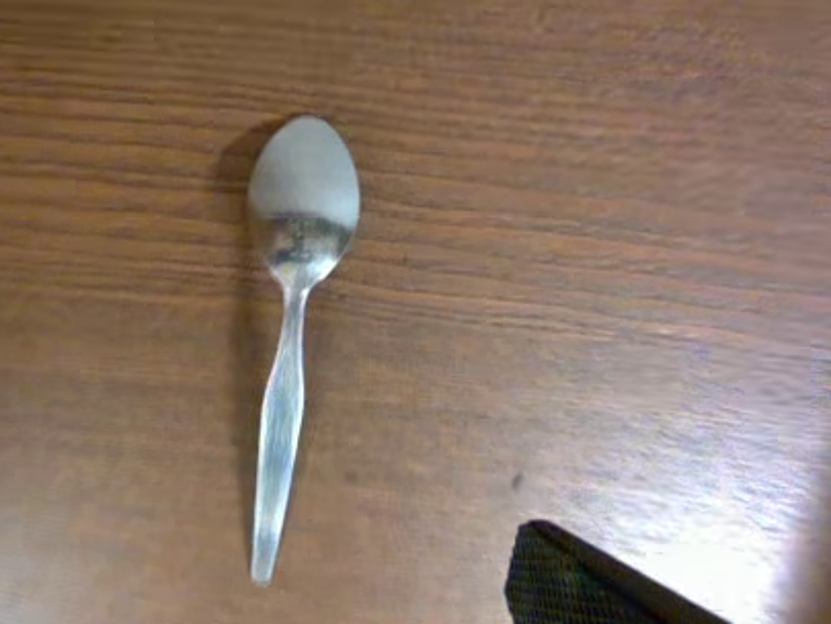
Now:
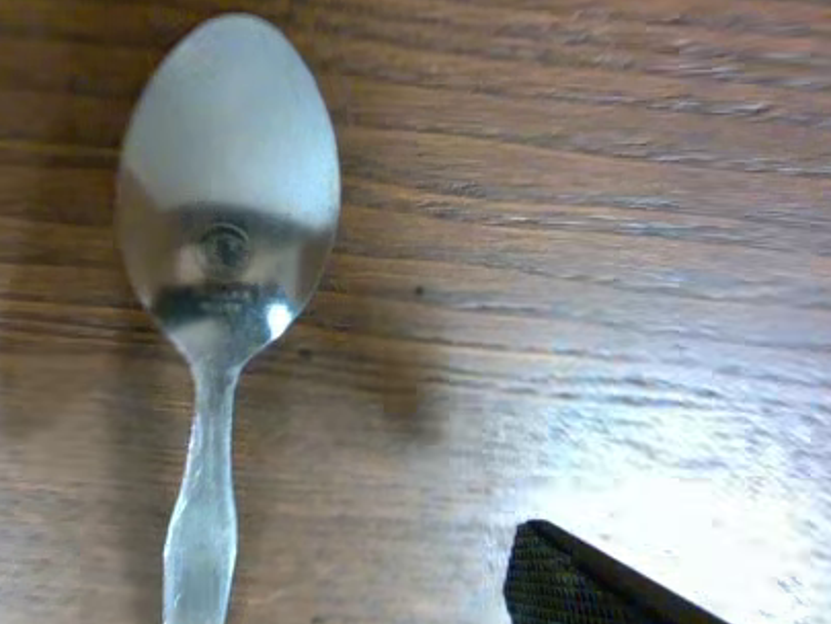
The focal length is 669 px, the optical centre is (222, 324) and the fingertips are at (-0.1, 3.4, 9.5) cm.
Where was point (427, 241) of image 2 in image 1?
[407, 232]
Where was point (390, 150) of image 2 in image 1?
[386, 183]
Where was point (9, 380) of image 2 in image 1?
[170, 312]
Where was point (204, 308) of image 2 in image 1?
[288, 261]
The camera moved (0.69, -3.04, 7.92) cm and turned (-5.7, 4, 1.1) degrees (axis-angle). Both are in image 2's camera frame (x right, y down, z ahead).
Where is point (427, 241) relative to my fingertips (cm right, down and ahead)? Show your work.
Match in image 1: (407, 232)
Lens distortion: small
Corrected for the turn = (407, 232) rotated by (5.7, -4, -1.1) degrees = (358, 162)
Disparity in y = 162 - 241 = -79 px
Pixels from centre = 162 - 324 = -162 px
Depth = (focal length * move down - pixels from centre * move ahead) / disparity = (669 * (-3.04) - (-162) * 7.92) / (-79) = (-2033.76 - (-1283.04)) / (-79) = -750.72 / (-79) = 9.5 cm
Right of the camera = (x - centre x) * depth / focal length = (427 - 222) * 9.5 / 669 = 2.9 cm
Down from the camera = (y - centre y) * depth / focal length = (241 - 324) * 9.5 / 669 = -1.2 cm
Offset = (right, down, depth) - fingertips = (2.9, -1.2, 9.5) - (-0.1, 3.4, 9.5) = (3.0, -4.6, 0.0) cm
Between the fingers? no
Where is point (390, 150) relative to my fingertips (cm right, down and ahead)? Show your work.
Match in image 1: (386, 183)
Lens distortion: small
Corrected for the turn = (386, 183) rotated by (5.7, -4, -1.1) degrees = (337, 112)
Disparity in x = 337 - 390 = -53 px
Pixels from centre = 337 - 222 = 115 px
Depth = (focal length * move right - pixels from centre * move ahead) / disparity = (669 * 0.69 - 115 * 7.92) / (-53) = (461.61 - 910.8) / (-53) = -449.19 / (-53) = 8.5 cm
Right of the camera = (x - centre x) * depth / focal length = (390 - 222) * 8.5 / 669 = 2.1 cm
Down from the camera = (y - centre y) * depth / focal length = (150 - 324) * 8.5 / 669 = -2.2 cm
Offset = (right, down, depth) - fingertips = (2.1, -2.2, 8.5) - (-0.1, 3.4, 9.5) = (2.2, -5.6, -1.0) cm
Between the fingers? no
